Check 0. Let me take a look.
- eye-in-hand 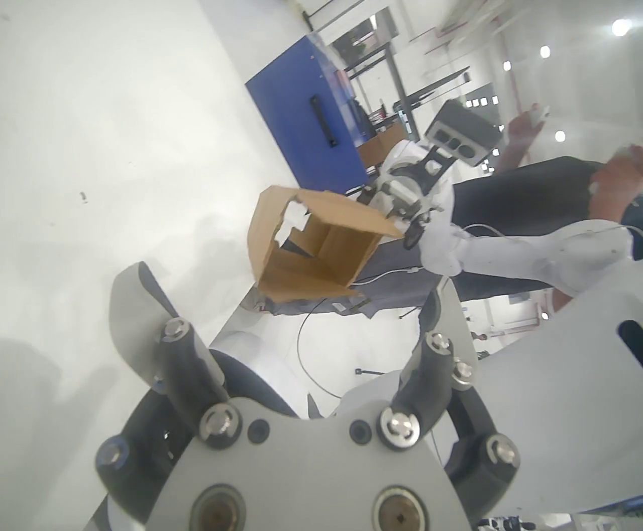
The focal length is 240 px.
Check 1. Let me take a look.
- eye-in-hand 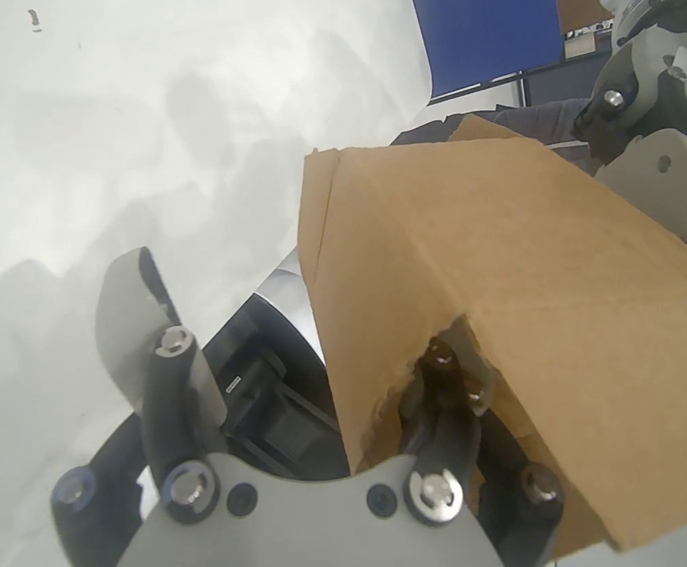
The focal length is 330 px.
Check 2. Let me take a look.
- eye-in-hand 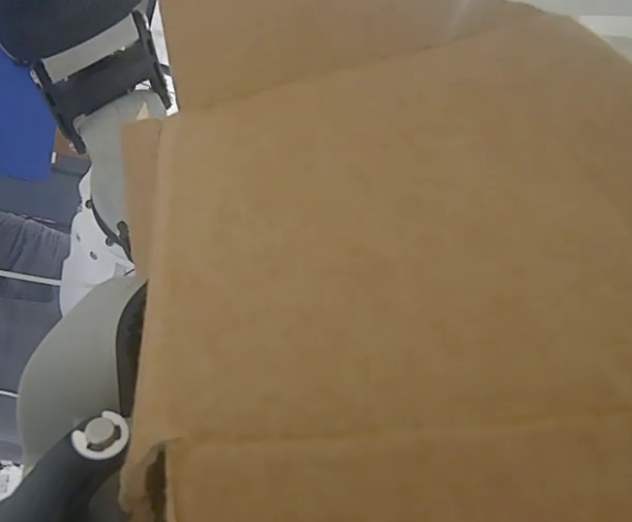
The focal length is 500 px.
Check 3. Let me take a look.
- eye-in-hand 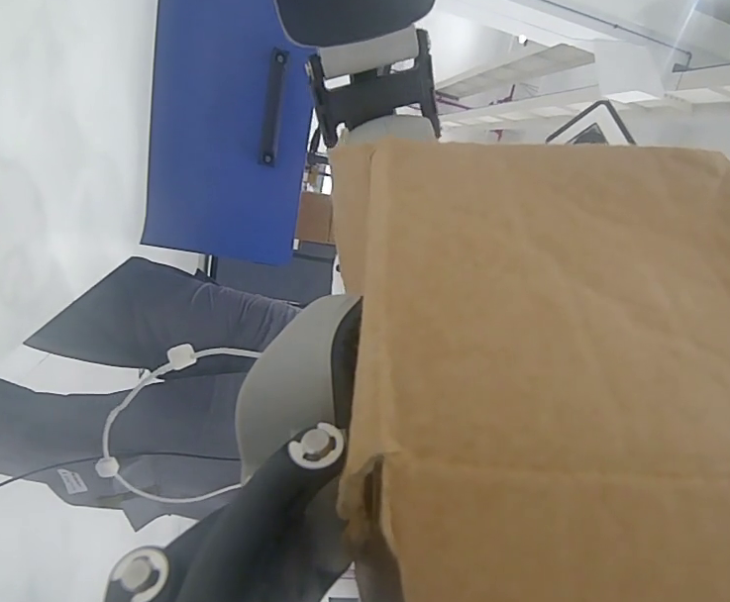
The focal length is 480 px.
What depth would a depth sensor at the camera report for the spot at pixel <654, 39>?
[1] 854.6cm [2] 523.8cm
[2] 523.8cm
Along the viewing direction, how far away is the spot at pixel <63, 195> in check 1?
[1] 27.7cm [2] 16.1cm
[2] 16.1cm
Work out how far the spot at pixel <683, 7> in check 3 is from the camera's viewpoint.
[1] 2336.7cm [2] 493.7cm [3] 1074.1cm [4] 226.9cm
[2] 493.7cm
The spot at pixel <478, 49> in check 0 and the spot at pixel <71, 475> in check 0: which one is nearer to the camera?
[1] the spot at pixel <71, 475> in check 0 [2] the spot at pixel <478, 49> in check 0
[1] the spot at pixel <71, 475> in check 0
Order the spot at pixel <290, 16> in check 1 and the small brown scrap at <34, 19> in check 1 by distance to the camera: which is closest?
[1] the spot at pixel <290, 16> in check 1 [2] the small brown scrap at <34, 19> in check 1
[2] the small brown scrap at <34, 19> in check 1
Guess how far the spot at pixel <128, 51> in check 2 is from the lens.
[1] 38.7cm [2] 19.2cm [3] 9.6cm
[2] 19.2cm
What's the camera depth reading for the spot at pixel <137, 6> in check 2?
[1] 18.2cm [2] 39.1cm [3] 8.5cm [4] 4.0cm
[1] 18.2cm
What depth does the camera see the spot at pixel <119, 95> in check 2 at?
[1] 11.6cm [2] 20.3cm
[2] 20.3cm
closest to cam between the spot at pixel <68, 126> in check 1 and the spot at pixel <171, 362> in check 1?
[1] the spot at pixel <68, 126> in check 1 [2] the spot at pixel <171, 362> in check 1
[2] the spot at pixel <171, 362> in check 1
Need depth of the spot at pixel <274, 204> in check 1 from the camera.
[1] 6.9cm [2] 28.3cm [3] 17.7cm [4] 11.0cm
[2] 28.3cm
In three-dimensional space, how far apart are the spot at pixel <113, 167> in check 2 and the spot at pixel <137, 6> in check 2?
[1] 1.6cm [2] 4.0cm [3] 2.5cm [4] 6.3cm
[4] 6.3cm
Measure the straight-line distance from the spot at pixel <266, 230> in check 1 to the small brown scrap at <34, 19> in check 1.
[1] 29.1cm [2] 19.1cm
[2] 19.1cm
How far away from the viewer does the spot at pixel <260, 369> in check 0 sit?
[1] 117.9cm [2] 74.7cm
[2] 74.7cm
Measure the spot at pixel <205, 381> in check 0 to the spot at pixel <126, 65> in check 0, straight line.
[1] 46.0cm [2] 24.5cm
[1] 46.0cm
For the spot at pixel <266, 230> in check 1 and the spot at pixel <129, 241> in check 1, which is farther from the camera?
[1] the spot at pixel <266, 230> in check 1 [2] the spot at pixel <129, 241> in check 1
[1] the spot at pixel <266, 230> in check 1
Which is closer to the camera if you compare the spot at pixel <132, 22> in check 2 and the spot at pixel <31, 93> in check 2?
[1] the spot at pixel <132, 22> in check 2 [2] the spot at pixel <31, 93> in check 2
[1] the spot at pixel <132, 22> in check 2
